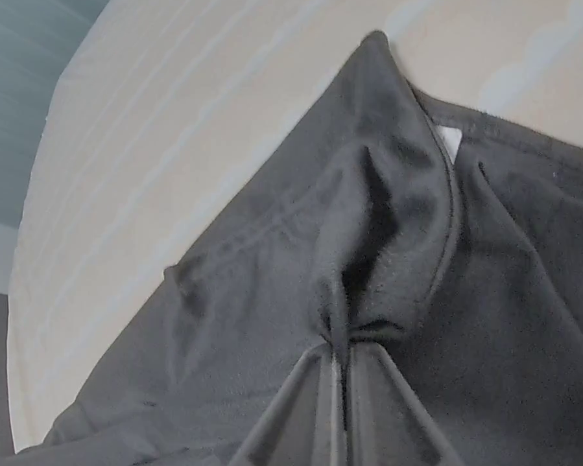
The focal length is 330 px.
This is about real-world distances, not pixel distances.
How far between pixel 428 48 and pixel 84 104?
656mm

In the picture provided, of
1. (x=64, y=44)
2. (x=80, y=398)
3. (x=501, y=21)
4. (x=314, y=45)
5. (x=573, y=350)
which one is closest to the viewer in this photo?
(x=573, y=350)

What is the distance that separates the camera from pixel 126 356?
233 millimetres

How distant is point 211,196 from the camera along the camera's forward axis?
0.733 ft

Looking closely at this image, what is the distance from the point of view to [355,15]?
0.175 metres

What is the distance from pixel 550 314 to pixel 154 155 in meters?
0.309

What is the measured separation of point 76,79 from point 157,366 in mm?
888

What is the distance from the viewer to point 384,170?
0.127 m

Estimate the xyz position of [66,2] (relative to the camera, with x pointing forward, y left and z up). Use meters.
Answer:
(1.076, 0.993, 0.911)

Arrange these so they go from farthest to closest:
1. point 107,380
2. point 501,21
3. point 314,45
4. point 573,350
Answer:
point 107,380, point 314,45, point 501,21, point 573,350

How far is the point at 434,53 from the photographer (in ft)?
0.451

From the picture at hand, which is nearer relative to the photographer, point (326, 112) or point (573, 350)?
point (573, 350)

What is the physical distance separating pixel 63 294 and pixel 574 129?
0.503 m

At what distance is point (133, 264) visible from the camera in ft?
0.902

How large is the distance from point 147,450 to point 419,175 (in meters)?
0.230

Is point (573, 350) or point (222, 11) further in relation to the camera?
point (222, 11)

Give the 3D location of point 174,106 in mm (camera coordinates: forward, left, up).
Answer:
(292, 111, 113)

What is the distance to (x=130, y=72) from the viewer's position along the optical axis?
420 millimetres

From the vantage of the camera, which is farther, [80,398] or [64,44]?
[64,44]

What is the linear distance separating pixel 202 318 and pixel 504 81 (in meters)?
0.189

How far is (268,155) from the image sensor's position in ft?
0.640

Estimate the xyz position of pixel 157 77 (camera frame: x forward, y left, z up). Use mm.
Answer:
(342, 155, 168)

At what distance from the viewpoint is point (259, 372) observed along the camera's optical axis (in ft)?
0.500
